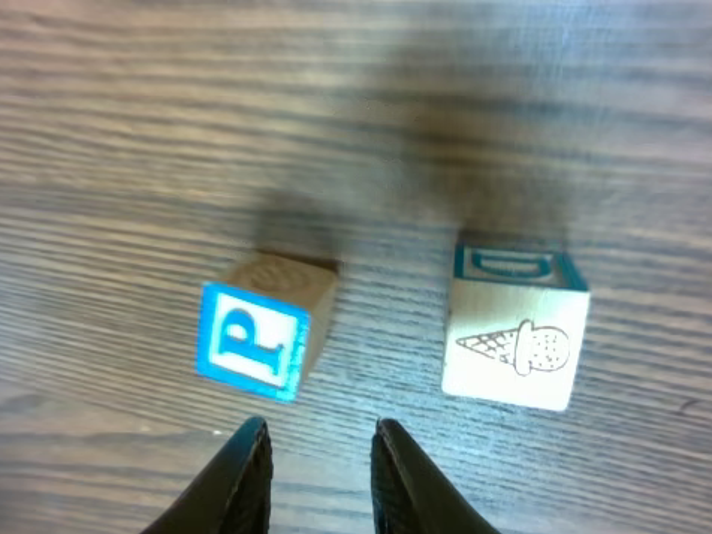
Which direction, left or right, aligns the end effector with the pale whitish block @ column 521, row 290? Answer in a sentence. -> With respect to the fingers, the pale whitish block @ column 521, row 290 is located on the right.
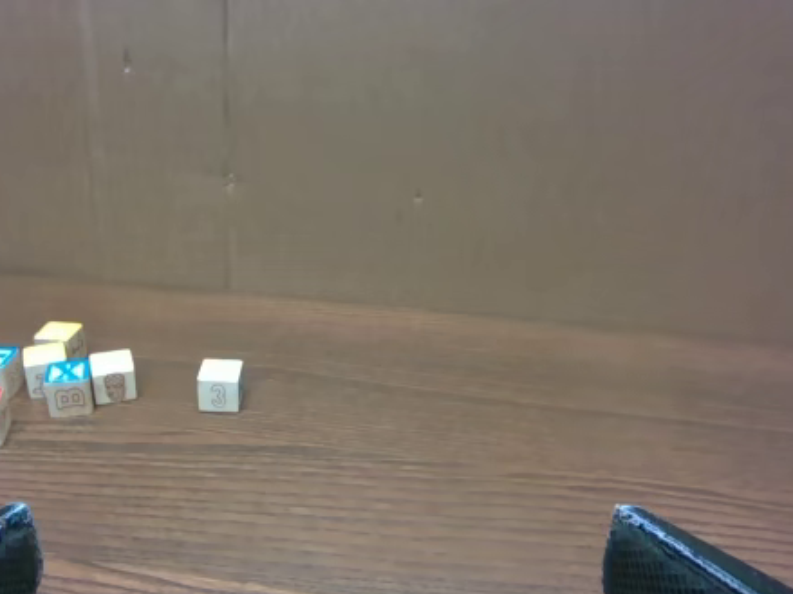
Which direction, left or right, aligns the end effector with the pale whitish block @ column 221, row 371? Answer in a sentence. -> With respect to the fingers, the pale whitish block @ column 221, row 371 is located on the left.
